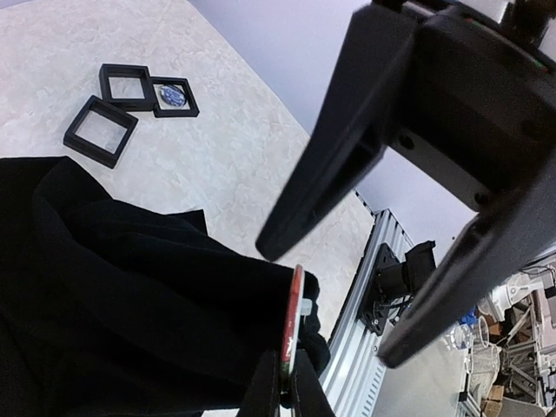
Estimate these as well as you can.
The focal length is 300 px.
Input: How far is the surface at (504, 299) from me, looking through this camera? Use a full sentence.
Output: Relative to the camera, the surface at (504, 299) sits at a depth of 103.7 centimeters.
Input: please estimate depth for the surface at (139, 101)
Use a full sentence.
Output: From where the picture was taken, the surface at (139, 101) is about 34.7 centimeters away.
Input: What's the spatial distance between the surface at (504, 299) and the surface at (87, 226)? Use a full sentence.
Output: A string stretched from the surface at (504, 299) to the surface at (87, 226) would measure 147.0 centimeters.
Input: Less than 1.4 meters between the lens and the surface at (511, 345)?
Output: No
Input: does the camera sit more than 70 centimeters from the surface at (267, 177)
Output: No
